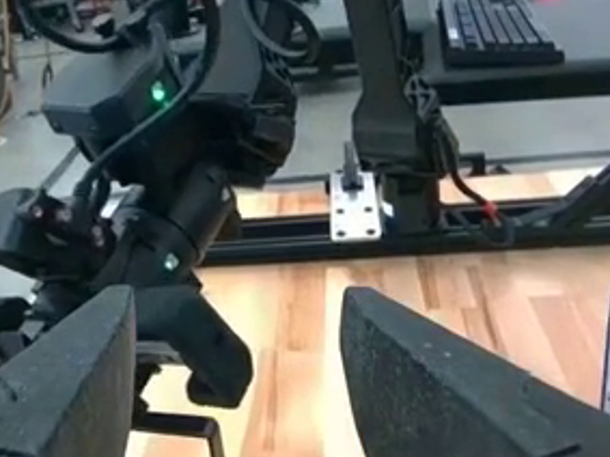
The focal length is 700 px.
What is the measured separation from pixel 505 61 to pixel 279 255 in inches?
20.96

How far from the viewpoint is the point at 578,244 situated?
73.2 cm

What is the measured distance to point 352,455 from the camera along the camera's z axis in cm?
50.3

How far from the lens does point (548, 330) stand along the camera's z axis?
24.27 inches

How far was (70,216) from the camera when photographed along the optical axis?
31.7 cm

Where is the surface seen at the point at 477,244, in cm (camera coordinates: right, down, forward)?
(16.5, 1.5, 73.6)

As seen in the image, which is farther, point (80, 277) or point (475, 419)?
point (80, 277)

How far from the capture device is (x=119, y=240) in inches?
13.61

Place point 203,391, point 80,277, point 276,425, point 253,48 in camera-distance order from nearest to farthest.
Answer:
point 203,391 → point 80,277 → point 253,48 → point 276,425

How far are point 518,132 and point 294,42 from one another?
121.02 inches

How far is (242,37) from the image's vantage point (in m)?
0.435

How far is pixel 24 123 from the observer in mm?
4232

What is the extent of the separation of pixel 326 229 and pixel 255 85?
0.378 metres

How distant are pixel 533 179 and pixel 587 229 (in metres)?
0.135

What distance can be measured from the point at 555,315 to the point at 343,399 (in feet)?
0.666

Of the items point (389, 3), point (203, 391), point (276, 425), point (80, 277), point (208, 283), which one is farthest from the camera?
point (208, 283)

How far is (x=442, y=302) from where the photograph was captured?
661mm

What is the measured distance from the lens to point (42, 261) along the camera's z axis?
1.053 feet

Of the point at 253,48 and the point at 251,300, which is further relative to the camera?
the point at 251,300

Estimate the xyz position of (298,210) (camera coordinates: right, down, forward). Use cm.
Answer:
(-1.2, -2.2, 83.0)

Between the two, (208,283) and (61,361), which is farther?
(208,283)

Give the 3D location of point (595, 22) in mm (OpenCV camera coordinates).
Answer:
(476, -346, 1253)

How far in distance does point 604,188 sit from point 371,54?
0.258 m
